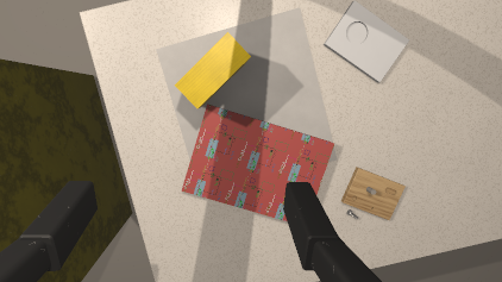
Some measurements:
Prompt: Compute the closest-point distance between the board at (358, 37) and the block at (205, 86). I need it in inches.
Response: 6.0

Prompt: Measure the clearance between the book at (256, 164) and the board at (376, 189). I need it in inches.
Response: 2.4

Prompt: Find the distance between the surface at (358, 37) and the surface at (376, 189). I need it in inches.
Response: 11.5

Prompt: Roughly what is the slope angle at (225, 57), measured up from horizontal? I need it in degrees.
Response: 0

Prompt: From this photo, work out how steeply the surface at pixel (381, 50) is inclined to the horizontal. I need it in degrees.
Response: 0

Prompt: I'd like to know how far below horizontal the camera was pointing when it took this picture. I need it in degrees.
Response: 79

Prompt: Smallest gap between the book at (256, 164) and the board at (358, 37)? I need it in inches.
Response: 5.6

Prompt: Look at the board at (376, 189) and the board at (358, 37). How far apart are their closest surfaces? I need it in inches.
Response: 6.5

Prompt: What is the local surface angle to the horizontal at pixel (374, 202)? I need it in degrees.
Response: 1

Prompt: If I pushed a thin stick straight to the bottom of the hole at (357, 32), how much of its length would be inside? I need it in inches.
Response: 0.2

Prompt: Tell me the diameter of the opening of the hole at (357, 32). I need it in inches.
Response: 1.6

